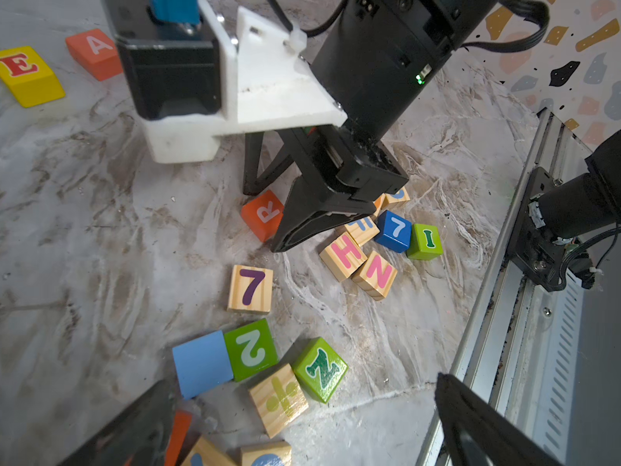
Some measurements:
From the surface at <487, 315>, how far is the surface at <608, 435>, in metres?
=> Approximately 0.169 m
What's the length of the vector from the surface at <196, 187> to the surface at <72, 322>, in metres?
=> Approximately 0.117 m
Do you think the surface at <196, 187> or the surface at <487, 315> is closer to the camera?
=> The surface at <196, 187>
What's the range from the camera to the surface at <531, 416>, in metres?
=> Approximately 0.241 m
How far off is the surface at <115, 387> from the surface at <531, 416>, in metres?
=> Approximately 0.344 m
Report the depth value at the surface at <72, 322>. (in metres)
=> Approximately 0.155 m
